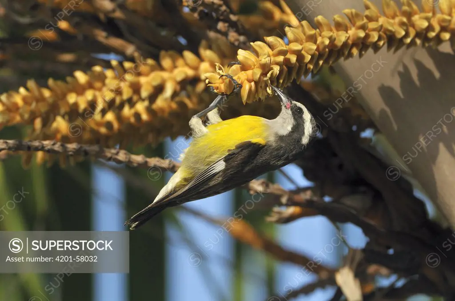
The true width of the bananaquit bird at pixel x=232, y=154 is 4.1 centimeters.
Taking its longest dimension, the bananaquit bird at pixel x=232, y=154 measures about 10.4 centimeters.
Measured from the camera, the bananaquit bird at pixel x=232, y=154 is 39.1 centimeters away.
